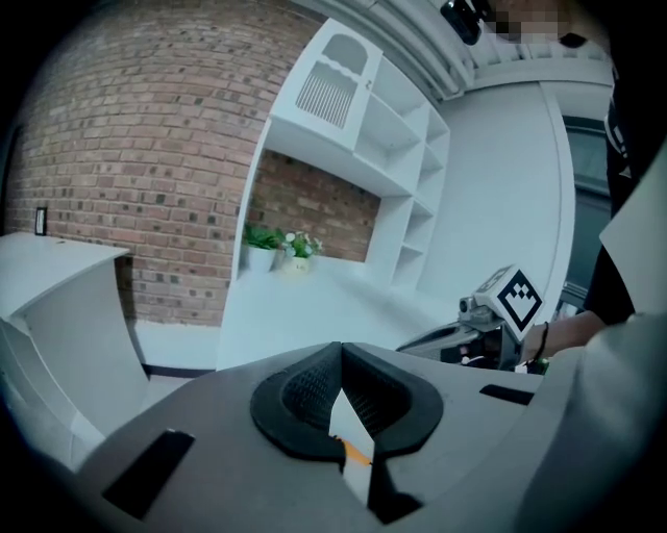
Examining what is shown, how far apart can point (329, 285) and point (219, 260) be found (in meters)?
0.540

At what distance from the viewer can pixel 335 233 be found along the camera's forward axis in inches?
35.95

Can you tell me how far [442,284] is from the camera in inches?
40.45

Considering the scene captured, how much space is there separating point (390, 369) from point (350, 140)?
0.630m

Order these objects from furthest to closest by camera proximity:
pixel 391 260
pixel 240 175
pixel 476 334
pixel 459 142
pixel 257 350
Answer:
pixel 459 142
pixel 391 260
pixel 240 175
pixel 257 350
pixel 476 334

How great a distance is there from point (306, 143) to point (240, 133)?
1.193 ft

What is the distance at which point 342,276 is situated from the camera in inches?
32.62

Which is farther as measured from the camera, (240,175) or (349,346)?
(240,175)

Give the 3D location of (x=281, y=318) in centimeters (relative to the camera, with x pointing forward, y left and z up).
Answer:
(33.0, 12.3, -11.7)

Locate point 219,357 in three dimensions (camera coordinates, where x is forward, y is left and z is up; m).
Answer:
(0.178, 0.171, -0.134)

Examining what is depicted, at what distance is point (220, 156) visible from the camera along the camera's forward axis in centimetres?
51.5

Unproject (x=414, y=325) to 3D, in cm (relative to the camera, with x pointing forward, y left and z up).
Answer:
(45.1, -24.3, -18.9)

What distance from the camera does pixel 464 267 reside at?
93.7 cm

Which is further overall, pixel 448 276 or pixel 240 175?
pixel 448 276

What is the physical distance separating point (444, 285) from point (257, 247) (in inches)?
46.97

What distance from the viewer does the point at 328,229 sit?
0.887 metres

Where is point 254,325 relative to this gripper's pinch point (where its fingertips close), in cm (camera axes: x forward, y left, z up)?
(16.9, 17.0, -6.5)

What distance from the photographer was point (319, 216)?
833mm

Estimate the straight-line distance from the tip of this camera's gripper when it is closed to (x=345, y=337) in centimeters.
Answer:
23.1

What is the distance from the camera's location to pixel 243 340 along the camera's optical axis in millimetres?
229

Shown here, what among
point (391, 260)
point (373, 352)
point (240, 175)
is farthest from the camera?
point (391, 260)

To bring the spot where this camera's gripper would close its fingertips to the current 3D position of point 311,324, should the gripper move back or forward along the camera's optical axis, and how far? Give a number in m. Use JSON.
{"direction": "forward", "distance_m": 0.228}

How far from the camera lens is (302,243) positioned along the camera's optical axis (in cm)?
62.3

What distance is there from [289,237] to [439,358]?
1.899 feet

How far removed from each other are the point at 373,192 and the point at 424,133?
45.7cm

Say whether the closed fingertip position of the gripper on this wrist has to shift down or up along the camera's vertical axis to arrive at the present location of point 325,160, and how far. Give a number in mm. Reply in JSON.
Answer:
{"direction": "up", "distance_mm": 503}

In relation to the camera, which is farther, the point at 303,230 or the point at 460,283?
the point at 460,283
